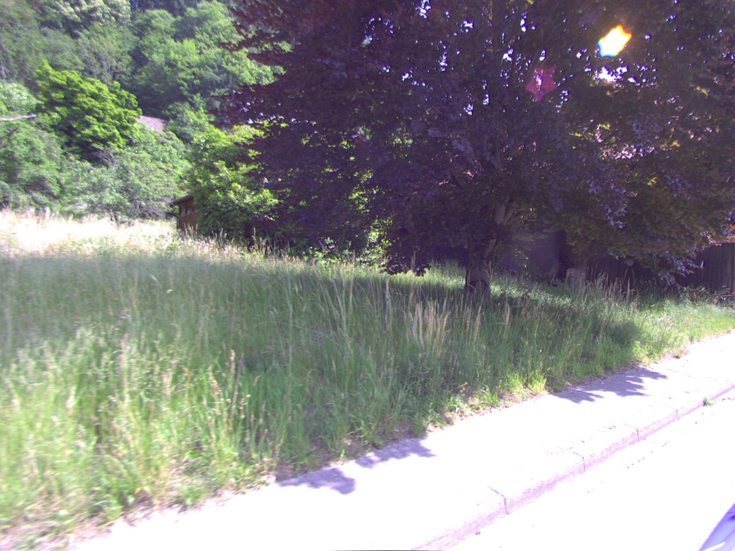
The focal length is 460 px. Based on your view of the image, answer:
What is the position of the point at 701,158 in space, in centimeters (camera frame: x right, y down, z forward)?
(544, -183, 715)

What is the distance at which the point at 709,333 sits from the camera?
9.90 metres

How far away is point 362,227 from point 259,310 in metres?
4.71

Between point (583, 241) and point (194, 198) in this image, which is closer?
point (583, 241)

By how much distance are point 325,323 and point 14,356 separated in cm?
260

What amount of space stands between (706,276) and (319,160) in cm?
1360

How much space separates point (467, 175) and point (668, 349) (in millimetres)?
4499

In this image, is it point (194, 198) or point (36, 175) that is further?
point (36, 175)

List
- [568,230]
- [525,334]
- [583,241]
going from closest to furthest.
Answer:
1. [525,334]
2. [583,241]
3. [568,230]

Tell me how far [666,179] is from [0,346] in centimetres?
837

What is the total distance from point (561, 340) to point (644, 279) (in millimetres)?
10722

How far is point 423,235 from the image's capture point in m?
6.91

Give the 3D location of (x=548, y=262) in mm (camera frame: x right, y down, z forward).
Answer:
(7319, -514, 18063)

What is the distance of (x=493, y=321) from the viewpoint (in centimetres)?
675

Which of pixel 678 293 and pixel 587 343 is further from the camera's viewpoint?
pixel 678 293

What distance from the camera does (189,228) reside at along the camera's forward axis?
64.4 ft

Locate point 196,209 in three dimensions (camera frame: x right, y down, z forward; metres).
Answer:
(-6.27, -2.34, 17.11)

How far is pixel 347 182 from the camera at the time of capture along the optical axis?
20.6ft

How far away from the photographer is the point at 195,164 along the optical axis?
16606mm

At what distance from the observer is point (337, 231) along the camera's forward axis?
10.3 m

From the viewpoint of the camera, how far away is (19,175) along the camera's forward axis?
85.4 feet

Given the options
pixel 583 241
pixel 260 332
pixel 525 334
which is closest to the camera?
pixel 260 332

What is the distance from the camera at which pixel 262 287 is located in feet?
21.9
